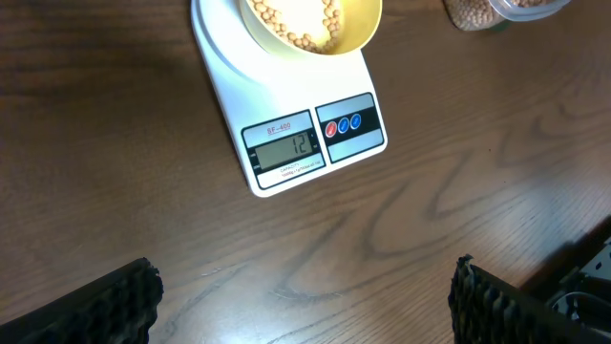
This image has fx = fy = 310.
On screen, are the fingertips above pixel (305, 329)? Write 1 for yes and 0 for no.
1.
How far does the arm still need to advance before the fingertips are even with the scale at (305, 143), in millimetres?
About 196 millimetres along the axis.
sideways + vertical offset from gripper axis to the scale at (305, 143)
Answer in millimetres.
Shift 2 millimetres to the left and 30 millimetres down.
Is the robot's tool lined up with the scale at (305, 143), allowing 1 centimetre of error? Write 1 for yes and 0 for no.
0
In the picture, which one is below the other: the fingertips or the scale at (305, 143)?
In the picture, the fingertips are below the scale at (305, 143).
